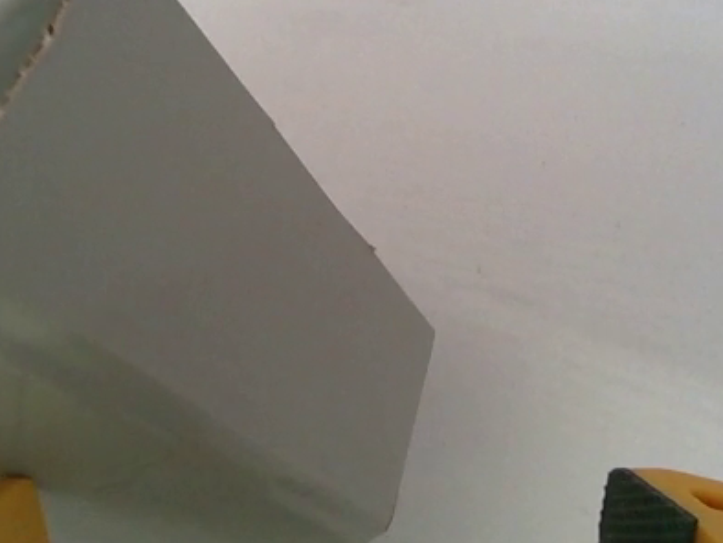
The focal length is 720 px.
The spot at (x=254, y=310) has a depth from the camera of 0.10 meters.
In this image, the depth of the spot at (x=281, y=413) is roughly 0.10 meters.
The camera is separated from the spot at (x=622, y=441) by 0.20 meters.
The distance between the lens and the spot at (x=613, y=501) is 0.10 meters.
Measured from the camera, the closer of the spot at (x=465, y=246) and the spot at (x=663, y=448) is the spot at (x=663, y=448).
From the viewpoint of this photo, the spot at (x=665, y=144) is 0.21 meters away.
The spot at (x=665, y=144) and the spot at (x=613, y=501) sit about 0.15 meters from each other.
